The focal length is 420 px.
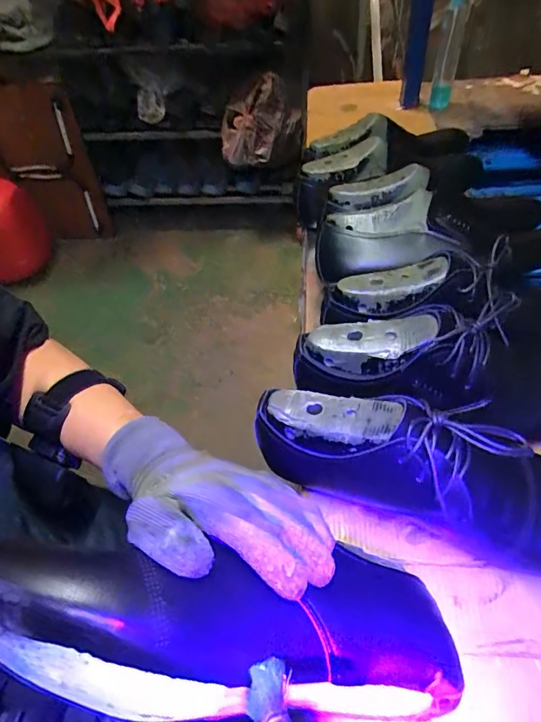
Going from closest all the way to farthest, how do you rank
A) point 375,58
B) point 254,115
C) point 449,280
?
point 449,280, point 375,58, point 254,115

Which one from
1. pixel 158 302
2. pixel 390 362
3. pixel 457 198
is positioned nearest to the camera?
pixel 390 362

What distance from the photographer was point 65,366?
364 mm

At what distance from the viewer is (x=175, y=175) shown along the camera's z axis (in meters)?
1.598

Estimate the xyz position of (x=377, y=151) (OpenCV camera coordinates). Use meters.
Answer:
(0.136, -0.265, 0.538)

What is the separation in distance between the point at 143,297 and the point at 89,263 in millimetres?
256

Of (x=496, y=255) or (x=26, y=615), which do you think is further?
(x=496, y=255)

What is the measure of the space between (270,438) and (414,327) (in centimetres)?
14.1

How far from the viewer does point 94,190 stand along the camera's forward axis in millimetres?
1590

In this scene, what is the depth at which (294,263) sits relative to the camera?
1.776 meters

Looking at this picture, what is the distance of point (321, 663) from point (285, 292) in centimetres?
158.6

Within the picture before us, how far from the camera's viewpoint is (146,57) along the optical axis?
134.4cm

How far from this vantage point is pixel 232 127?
4.720ft

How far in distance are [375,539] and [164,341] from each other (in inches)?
52.62

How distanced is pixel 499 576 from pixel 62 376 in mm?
366

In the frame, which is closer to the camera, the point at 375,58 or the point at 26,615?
the point at 26,615

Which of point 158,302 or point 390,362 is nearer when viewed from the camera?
point 390,362

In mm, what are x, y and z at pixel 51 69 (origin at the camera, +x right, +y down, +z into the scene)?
(-725, -966, 1407)

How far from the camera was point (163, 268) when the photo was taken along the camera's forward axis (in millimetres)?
1647

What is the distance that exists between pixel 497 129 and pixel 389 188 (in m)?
0.511

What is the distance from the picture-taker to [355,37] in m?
1.275

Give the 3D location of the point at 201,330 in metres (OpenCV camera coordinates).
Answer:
(-0.248, -0.108, 1.516)

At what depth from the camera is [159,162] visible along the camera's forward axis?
1.574m
